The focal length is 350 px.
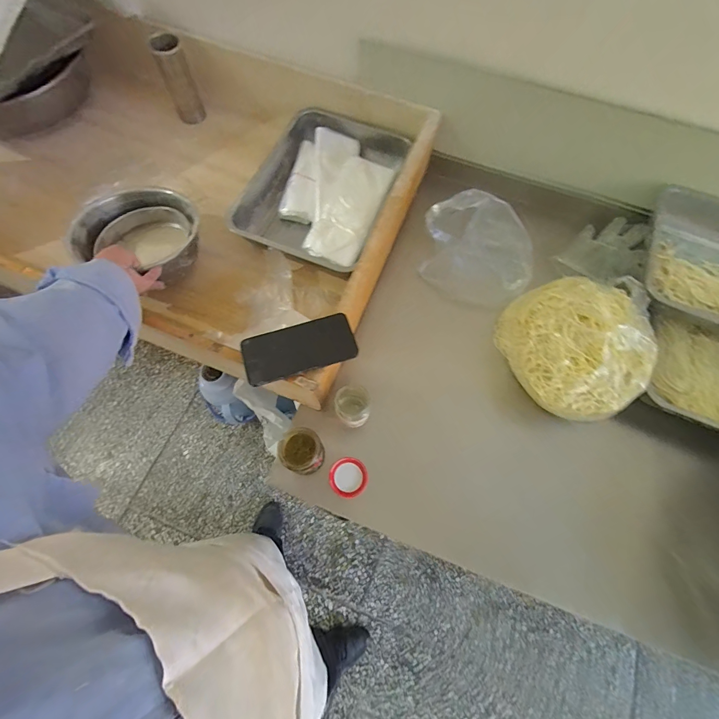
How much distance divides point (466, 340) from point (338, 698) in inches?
47.03

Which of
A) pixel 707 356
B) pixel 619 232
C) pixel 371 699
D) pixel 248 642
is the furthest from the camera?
pixel 371 699

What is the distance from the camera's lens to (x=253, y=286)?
0.686m

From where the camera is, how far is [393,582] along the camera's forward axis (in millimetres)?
1209

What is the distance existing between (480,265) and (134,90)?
0.844 meters

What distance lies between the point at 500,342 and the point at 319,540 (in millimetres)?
973

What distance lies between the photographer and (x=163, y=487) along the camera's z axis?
1259 millimetres

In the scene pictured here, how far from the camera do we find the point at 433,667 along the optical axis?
1.137m

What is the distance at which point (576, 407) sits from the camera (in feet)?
1.905

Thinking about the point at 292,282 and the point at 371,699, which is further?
the point at 371,699

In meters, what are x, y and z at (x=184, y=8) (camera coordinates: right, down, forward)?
(-0.348, -0.698, 0.693)

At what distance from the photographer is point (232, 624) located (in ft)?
0.855

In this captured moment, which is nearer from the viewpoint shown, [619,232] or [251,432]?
[619,232]

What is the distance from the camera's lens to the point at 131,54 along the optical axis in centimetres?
72.3

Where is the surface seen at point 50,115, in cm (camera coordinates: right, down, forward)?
(-61.7, -48.7, 69.8)

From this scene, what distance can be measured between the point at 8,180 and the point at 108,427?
0.878 m

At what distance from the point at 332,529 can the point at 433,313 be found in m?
0.901

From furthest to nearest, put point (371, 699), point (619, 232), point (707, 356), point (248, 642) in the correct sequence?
point (371, 699)
point (619, 232)
point (707, 356)
point (248, 642)

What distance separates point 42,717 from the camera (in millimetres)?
134

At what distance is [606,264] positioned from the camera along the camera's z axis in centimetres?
75.2

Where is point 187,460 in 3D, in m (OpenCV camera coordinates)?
(-0.644, 0.377, 1.304)

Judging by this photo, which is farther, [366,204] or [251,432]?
[251,432]

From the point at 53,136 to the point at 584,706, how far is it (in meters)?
2.114
